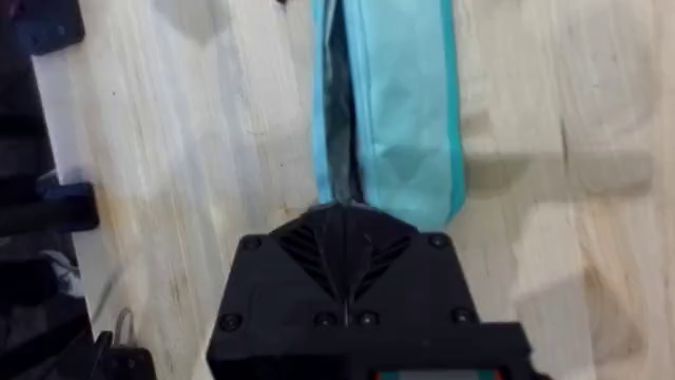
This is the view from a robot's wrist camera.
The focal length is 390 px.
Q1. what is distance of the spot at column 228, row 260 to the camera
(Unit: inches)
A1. 13.4 inches

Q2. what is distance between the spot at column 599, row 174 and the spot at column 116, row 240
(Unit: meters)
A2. 0.410 meters

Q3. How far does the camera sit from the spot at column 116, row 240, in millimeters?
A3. 372 millimeters

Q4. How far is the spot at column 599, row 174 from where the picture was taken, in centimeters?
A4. 25.5 centimeters

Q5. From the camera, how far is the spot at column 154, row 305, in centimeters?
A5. 36.8 centimeters

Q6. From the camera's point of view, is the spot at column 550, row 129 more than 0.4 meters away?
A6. nope

